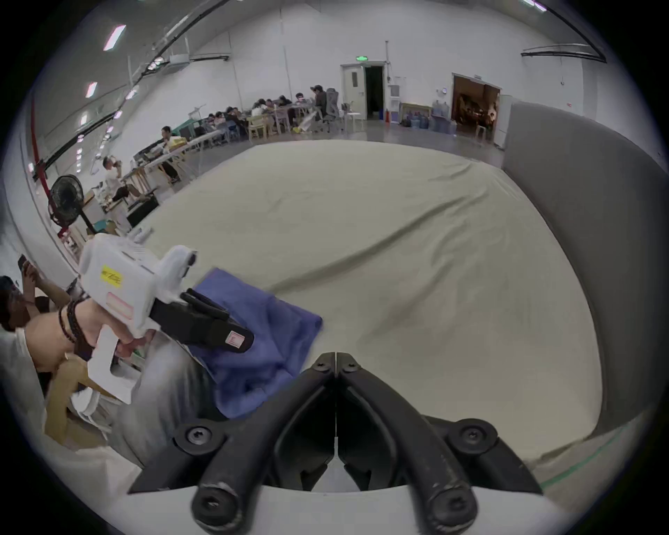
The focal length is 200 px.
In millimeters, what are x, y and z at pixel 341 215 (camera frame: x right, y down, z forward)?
(21, -153, 560)

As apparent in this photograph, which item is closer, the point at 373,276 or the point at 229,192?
the point at 373,276

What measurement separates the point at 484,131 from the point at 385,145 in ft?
21.820

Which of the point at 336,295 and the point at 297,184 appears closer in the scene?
the point at 336,295

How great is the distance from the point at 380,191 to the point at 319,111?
4451 millimetres

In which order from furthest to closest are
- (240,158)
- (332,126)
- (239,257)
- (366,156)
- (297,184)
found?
(332,126) > (240,158) > (366,156) > (297,184) > (239,257)

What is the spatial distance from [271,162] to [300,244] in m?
0.800

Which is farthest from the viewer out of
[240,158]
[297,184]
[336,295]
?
[240,158]

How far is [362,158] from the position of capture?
3.032 feet

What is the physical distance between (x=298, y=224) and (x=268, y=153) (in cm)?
99.5

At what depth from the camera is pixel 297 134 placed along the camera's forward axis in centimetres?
423.1

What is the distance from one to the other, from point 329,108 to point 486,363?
5003 mm

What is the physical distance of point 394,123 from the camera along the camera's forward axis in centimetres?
502.1

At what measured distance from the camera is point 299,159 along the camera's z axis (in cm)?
98.6

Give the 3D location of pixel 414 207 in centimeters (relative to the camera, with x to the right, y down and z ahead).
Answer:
(24.8, -18.8, 56.7)

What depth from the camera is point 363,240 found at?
0.475 metres

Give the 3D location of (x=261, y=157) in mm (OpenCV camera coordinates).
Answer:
(-484, -725, 1122)

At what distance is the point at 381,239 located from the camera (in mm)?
474

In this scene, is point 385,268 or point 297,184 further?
point 297,184

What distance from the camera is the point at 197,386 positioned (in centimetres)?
30.9

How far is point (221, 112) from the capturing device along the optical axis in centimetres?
418.8

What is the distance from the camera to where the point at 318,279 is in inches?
15.96

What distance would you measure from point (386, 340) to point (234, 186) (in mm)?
911
